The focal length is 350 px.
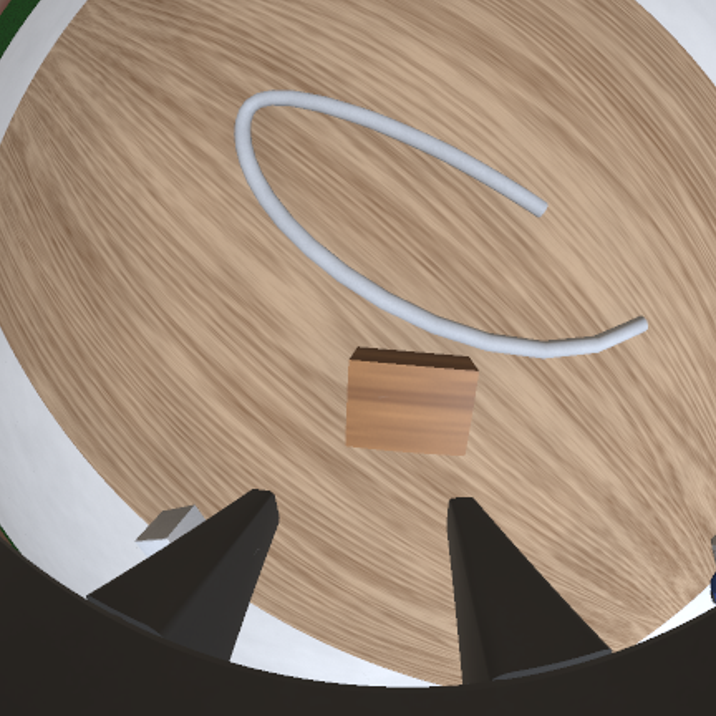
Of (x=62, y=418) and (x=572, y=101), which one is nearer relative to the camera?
(x=572, y=101)

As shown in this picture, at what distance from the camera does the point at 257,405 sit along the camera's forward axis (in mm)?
135

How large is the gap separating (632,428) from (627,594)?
0.139m

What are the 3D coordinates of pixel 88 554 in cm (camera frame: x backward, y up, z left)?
(-20.3, -16.9, 23.6)

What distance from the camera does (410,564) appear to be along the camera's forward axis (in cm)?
14.6

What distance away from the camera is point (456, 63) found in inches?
3.60

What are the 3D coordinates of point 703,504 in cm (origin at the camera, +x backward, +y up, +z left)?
(-11.8, -9.3, -20.0)

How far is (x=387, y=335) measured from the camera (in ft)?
0.396

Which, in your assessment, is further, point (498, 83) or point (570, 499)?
point (570, 499)

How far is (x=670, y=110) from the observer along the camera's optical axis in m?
0.077

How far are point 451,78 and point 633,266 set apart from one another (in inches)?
3.92

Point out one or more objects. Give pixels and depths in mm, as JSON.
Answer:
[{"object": "block", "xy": [410, 401], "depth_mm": 106}]

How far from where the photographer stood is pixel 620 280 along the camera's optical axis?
102 mm

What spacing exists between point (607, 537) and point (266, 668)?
0.279 meters

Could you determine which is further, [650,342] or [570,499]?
[570,499]

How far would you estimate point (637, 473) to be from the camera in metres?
0.119

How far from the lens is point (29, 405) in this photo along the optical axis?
17.0 cm

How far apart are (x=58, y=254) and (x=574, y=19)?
27.7cm
